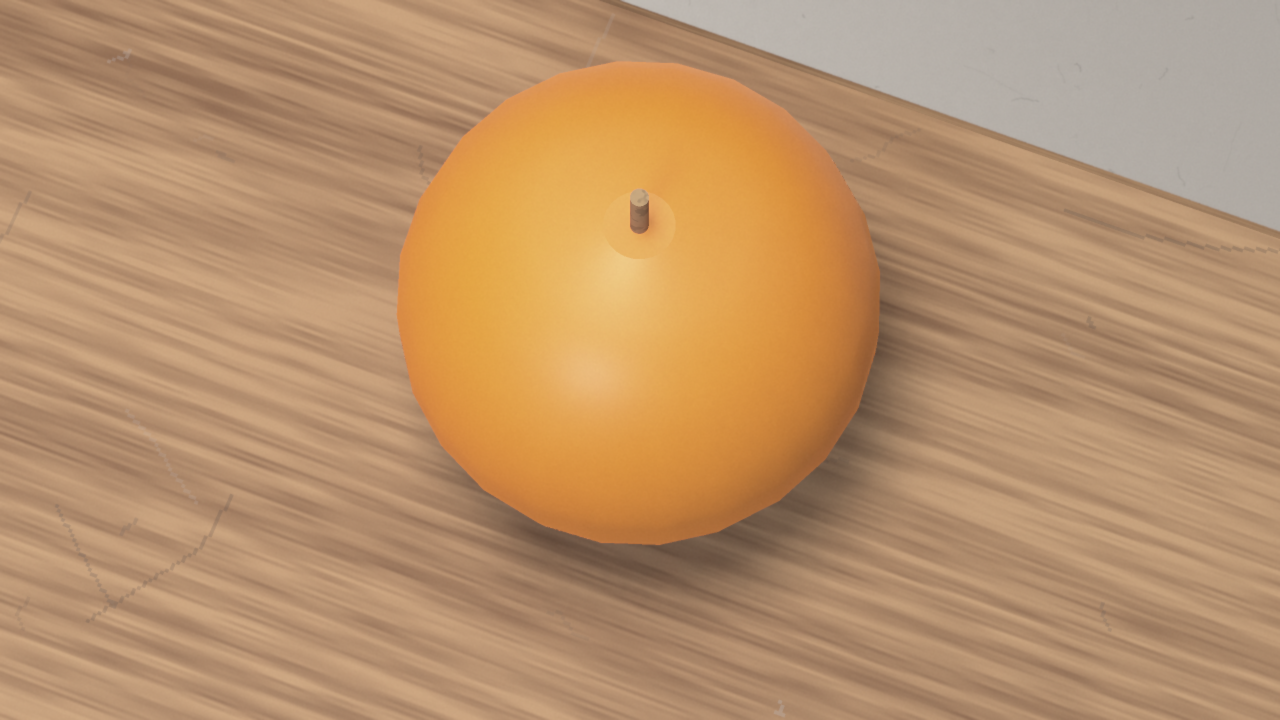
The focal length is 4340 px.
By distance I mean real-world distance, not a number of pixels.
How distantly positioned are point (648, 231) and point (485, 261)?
0.022m

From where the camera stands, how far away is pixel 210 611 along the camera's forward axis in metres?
0.619

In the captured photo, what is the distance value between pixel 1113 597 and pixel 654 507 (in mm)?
77

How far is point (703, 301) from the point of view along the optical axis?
1.871ft

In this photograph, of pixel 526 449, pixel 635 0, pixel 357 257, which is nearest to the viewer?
pixel 526 449

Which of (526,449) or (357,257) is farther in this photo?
(357,257)

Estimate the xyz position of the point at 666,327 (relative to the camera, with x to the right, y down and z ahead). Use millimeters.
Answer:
(3, -4, 569)

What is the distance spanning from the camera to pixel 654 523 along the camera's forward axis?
1.923 ft

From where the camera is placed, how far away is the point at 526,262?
573 millimetres

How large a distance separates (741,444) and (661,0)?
745 millimetres

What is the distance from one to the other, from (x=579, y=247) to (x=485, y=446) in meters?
0.032

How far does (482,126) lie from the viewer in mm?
593

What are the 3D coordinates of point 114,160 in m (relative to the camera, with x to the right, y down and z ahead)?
(-0.078, -0.029, 0.641)

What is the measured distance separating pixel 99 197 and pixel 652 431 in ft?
0.360

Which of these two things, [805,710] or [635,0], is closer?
[805,710]

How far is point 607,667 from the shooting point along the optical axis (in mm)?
616

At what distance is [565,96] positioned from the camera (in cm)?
58.7

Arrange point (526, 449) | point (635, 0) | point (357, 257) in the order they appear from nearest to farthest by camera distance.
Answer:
1. point (526, 449)
2. point (357, 257)
3. point (635, 0)

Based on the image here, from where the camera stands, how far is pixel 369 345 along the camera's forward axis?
63.2cm

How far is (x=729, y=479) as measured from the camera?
0.581m

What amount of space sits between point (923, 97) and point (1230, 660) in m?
0.697

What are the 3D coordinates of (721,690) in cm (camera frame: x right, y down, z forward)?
(1.2, 4.7, 61.5)
